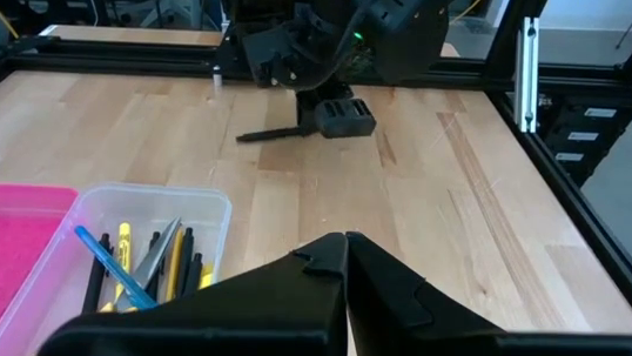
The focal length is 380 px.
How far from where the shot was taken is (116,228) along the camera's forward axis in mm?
336

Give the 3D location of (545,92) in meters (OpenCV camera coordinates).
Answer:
(0.347, -0.130, 0.590)

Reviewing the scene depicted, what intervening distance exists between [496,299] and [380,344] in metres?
0.293

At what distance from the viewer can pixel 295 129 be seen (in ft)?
1.538

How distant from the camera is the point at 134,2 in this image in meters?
2.337

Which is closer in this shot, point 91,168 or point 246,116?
point 91,168

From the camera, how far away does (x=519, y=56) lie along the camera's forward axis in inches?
20.78

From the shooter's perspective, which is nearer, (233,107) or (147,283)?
(147,283)

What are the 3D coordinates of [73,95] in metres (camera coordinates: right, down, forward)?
(-0.329, -0.112, 0.499)

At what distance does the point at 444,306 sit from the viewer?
0.066 meters

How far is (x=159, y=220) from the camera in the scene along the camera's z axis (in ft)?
1.136

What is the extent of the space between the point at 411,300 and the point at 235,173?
360 mm

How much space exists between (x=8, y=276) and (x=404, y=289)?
353mm

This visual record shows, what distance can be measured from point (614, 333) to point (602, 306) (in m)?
0.024

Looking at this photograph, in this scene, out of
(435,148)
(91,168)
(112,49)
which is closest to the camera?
(91,168)

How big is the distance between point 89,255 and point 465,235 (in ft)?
1.121

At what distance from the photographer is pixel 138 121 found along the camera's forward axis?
468 mm

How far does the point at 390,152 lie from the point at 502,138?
0.158 m

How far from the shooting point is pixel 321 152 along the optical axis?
449 mm

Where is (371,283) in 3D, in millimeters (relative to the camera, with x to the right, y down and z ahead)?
(11, 21, 75)

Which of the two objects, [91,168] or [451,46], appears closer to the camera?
[91,168]

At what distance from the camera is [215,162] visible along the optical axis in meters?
0.422

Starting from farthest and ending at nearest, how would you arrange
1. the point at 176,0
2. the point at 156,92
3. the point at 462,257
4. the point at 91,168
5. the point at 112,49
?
the point at 176,0, the point at 112,49, the point at 156,92, the point at 91,168, the point at 462,257
